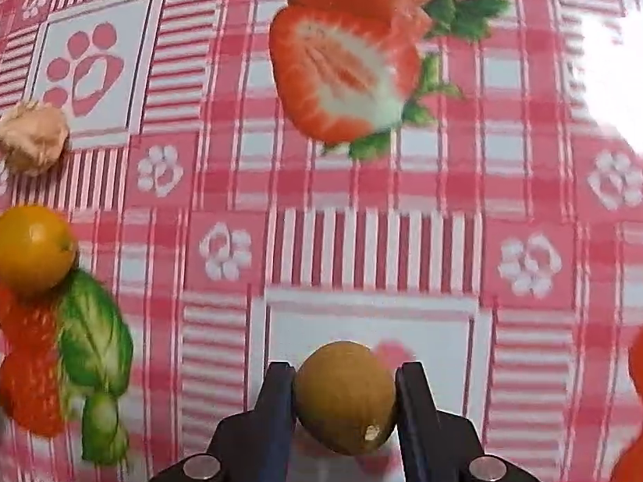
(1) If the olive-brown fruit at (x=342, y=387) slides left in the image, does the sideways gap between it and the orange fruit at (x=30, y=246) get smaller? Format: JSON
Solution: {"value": "yes"}
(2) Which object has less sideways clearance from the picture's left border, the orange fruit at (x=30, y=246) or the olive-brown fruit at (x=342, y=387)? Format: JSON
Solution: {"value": "the orange fruit"}
